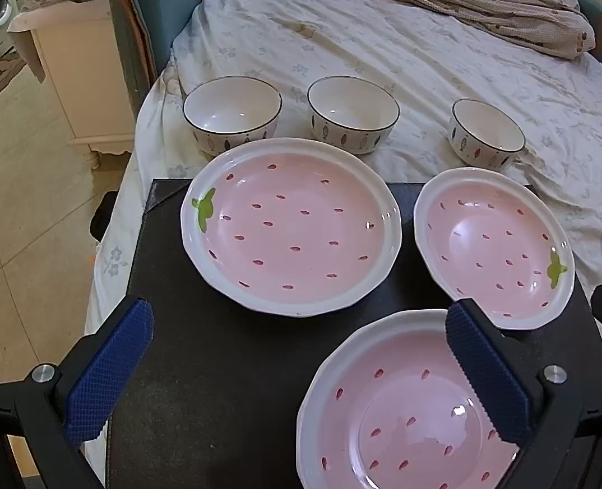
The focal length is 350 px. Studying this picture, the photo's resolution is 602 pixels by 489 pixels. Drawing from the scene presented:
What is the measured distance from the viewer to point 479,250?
1.055 feet

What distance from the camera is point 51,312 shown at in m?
0.68

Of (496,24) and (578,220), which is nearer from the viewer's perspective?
(578,220)

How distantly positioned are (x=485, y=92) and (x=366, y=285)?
17.66 inches

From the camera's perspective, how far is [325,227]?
323 millimetres

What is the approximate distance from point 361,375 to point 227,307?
11.9 cm

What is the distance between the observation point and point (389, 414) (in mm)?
232

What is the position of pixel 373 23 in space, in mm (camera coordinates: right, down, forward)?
(165, -488, 644)

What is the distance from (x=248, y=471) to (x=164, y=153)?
1.084ft

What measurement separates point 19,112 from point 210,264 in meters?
1.64

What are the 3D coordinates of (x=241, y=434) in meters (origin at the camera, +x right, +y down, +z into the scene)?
(-0.042, 0.140, 0.221)

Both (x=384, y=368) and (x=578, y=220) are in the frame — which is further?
(x=578, y=220)

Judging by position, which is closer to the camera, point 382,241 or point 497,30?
point 382,241

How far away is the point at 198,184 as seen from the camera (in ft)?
0.99

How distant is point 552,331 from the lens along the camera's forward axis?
0.28 metres

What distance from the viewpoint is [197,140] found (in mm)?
355

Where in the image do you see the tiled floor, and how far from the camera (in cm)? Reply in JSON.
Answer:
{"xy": [5, 189], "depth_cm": 88.0}

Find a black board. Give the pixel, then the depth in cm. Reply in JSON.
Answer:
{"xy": [195, 402], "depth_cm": 23.1}

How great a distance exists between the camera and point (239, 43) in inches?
19.90
